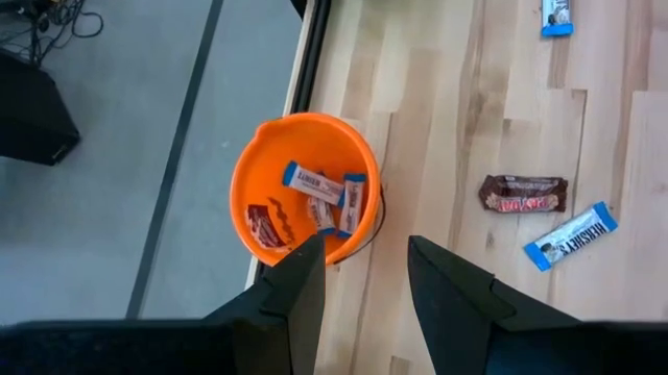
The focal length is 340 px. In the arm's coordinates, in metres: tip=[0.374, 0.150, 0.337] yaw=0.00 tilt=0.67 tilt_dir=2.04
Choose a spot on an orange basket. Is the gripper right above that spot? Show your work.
Orange basket: at (309, 139)
Where the gripper would land: (438, 266)
Error right in the image ≈ -0.131 m
Error up in the image ≈ 0.148 m
Image right, in the arm's axes = (cos(yaw), sin(yaw)) = (cos(0.00), sin(0.00)) = (1.000, 0.000)
Image up, in the arm's axes = (-sin(yaw), cos(yaw)) = (0.000, 1.000)
Move = error right * image right + error up * image up = -0.131 * (1.000, 0.000) + 0.148 * (0.000, 1.000) = (-0.131, 0.148) m
New position = tip + move = (0.374, 0.150) + (-0.131, 0.148) = (0.243, 0.298) m
Length of the move = sqrt((-0.131)^2 + 0.148^2) = 0.198 m
Lined up (within 0.02 m)? 0.198 >= 0.02, so no
